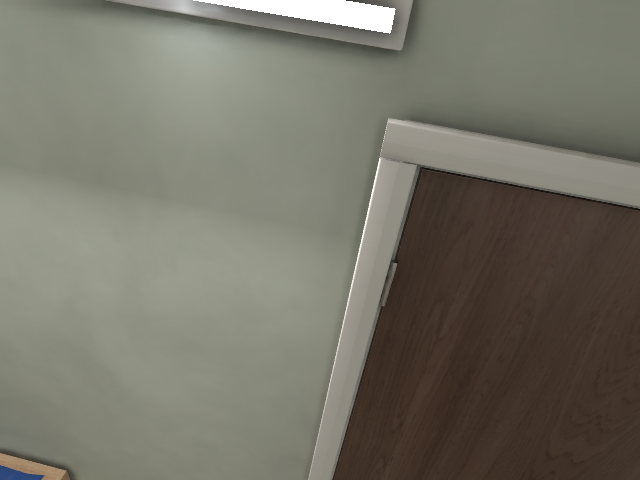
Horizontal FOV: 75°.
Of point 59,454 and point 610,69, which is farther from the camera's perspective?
point 59,454

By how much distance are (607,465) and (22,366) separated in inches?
57.50

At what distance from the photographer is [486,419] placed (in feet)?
2.67

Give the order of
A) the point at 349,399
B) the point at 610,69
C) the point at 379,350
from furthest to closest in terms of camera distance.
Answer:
the point at 349,399 > the point at 379,350 > the point at 610,69

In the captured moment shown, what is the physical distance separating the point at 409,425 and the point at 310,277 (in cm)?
36.8

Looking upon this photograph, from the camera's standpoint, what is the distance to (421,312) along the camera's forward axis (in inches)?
27.69

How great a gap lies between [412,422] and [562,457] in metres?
0.30

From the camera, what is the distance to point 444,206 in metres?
0.60

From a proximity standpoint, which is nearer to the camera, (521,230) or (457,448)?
(521,230)

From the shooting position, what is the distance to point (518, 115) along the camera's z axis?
0.62 metres

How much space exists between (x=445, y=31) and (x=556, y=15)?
0.14 metres

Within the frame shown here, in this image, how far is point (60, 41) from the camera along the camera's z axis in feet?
2.23

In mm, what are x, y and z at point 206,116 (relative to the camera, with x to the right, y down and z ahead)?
(-190, -207, 702)

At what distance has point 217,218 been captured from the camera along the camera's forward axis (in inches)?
31.76

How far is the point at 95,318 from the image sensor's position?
102.7 centimetres

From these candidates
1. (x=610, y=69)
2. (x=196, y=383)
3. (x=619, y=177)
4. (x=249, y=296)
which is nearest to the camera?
(x=619, y=177)

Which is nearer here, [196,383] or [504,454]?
[504,454]

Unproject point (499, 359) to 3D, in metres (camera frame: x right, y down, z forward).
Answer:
(0.311, 0.207, 0.727)

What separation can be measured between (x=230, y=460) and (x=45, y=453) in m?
0.71

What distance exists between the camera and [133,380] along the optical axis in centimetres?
113.5

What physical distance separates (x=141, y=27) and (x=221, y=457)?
116.0 cm

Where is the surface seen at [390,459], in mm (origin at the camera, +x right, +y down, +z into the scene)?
(157, 490, 936)

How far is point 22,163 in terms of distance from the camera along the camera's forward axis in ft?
2.69
